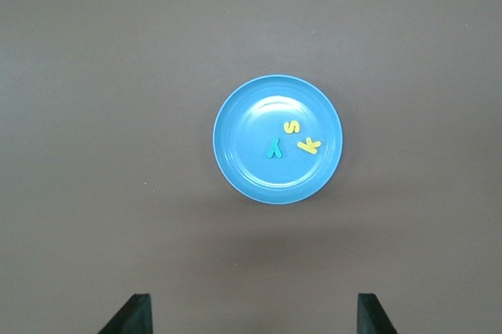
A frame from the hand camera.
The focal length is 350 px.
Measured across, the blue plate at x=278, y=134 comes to 19.5cm.
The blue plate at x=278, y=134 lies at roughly 54.7cm from the camera.
